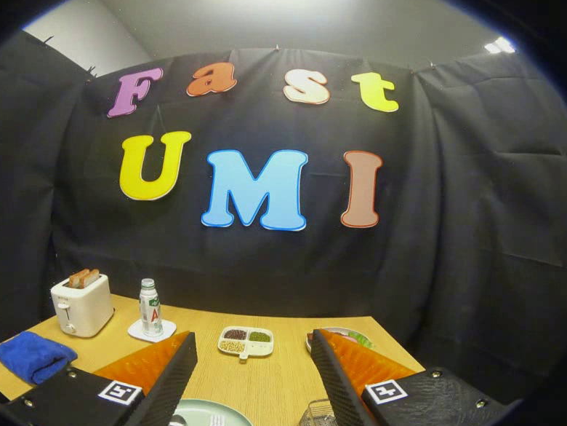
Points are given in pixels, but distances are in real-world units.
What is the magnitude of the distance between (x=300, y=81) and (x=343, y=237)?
76.8 cm

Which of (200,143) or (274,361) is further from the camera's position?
(200,143)

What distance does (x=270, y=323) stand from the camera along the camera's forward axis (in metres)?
0.75

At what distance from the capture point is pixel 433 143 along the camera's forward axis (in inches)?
35.22

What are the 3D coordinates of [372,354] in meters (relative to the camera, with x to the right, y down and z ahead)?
(0.051, 0.082, 0.098)

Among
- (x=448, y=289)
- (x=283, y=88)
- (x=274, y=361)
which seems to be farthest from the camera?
(x=283, y=88)

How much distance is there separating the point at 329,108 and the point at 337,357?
1.00 metres

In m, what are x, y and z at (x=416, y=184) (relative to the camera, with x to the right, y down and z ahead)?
(0.553, -0.149, 0.873)

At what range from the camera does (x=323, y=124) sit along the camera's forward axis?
0.88m

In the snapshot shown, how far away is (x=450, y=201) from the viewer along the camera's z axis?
2.714ft

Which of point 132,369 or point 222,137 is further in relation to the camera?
point 222,137

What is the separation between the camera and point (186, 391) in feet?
1.09

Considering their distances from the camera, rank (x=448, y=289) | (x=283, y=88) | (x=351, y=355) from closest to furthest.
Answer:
(x=351, y=355), (x=448, y=289), (x=283, y=88)

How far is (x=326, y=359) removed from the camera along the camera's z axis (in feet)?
0.35

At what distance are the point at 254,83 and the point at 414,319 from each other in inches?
52.96

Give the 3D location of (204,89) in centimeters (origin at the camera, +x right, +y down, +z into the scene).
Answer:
(-32.0, -64.0, 88.7)

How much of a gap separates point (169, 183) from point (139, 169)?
0.17 meters

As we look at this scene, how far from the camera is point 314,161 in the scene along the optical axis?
2.837 feet

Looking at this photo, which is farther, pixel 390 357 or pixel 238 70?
pixel 238 70

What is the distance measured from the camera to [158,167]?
0.85 metres

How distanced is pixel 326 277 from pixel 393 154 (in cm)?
62.5

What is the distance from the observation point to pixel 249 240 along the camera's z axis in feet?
2.72

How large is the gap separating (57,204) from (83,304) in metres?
0.84
